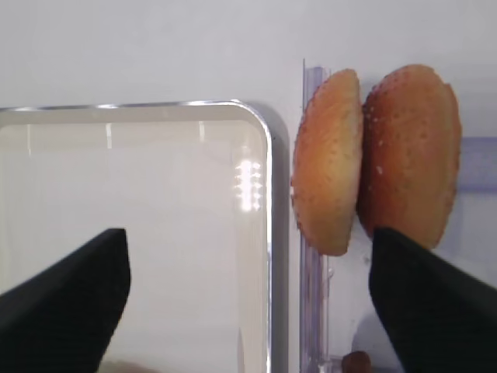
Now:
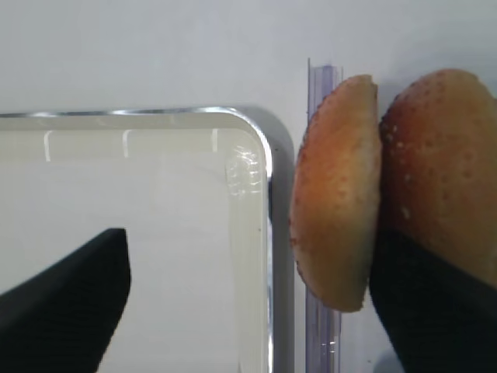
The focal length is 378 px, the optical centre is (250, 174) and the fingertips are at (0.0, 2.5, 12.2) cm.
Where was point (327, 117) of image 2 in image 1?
[322, 98]
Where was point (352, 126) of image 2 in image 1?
[342, 103]
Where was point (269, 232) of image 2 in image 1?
[269, 208]
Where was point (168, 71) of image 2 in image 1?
[178, 70]
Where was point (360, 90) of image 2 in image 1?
[347, 77]
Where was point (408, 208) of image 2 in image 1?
[381, 166]
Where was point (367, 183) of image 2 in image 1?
[353, 144]
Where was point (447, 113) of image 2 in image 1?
[410, 93]
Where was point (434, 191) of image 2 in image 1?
[400, 150]
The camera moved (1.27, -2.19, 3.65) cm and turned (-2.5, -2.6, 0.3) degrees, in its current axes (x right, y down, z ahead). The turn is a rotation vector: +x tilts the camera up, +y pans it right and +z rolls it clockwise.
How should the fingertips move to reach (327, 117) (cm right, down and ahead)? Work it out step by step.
Match in image 1: (322, 98)
Lens distortion: small
With the camera's turn undone = (322, 98) rotated by (2.5, 2.6, -0.3) degrees = (340, 79)
Shift in y = 79 − 117 = -38 px
Pixels from centre = 79 − 174 = -95 px
Depth = (focal length × move down − pixels from centre × move ahead) / shift = (378 × (-2.19) − (-95) × 3.65) / (-38) = (-827.82 − (-346.75)) / (-38) = -481.07 / (-38) = 12.7 cm
Right of the camera = (x − centre x) × depth / focal length = (327 − 250) × 12.7 / 378 = 2.6 cm
Down from the camera = (y − centre y) × depth / focal length = (117 − 174) × 12.7 / 378 = -1.9 cm
Offset = (right, down, depth) − fingertips = (2.6, -1.9, 12.7) − (0.0, 2.5, 12.2) = (2.6, -4.4, 0.5) cm
Would closing now pinch that exact spot? no
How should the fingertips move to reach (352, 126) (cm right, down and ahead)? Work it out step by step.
Match in image 1: (342, 103)
Lens distortion: small
With the camera's turn undone = (342, 103) rotated by (2.5, 2.6, -0.3) degrees = (361, 84)
Shift in y = 84 − 126 = -42 px
Pixels from centre = 84 − 174 = -90 px
Depth = (focal length × move down − pixels from centre × move ahead) / shift = (378 × (-2.19) − (-90) × 3.65) / (-42) = (-827.82 − (-328.5)) / (-42) = -499.32 / (-42) = 11.9 cm
Right of the camera = (x − centre x) × depth / focal length = (352 − 250) × 11.9 / 378 = 3.2 cm
Down from the camera = (y − centre y) × depth / focal length = (126 − 174) × 11.9 / 378 = -1.5 cm
Offset = (right, down, depth) − fingertips = (3.2, -1.5, 11.9) − (0.0, 2.5, 12.2) = (3.2, -4.0, -0.3) cm
Would closing now pinch that exact spot? no
